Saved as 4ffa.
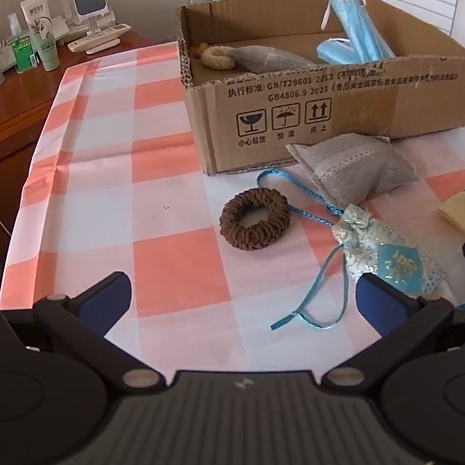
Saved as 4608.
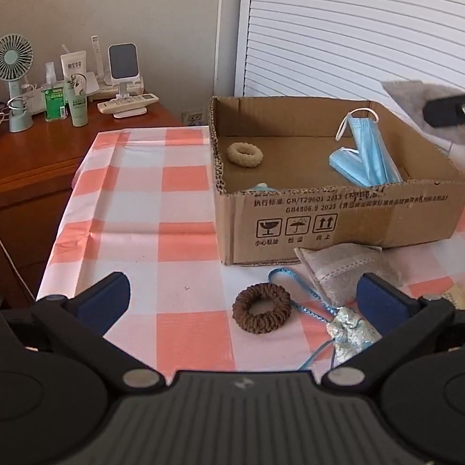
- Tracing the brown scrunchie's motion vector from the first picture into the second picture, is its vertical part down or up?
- down
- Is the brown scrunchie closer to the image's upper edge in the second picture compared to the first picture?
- no
